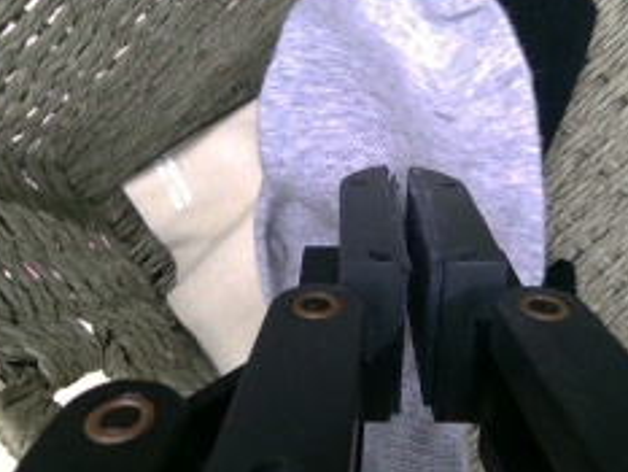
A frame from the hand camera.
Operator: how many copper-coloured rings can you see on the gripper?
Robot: There are three copper-coloured rings.
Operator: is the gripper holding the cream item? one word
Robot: No
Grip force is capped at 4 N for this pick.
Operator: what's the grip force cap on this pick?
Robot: 4 N
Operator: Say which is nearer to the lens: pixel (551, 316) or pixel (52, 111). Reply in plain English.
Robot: pixel (551, 316)
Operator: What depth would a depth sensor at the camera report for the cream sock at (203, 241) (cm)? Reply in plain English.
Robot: It's roughly 21.8 centimetres from the lens.
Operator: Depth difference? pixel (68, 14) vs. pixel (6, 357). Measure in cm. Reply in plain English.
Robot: That's about 3.4 centimetres.
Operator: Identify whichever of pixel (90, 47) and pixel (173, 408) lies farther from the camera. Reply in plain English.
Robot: Pixel (90, 47) is the more distant one.
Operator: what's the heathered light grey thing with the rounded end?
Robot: a piece of fabric, looks like a sock
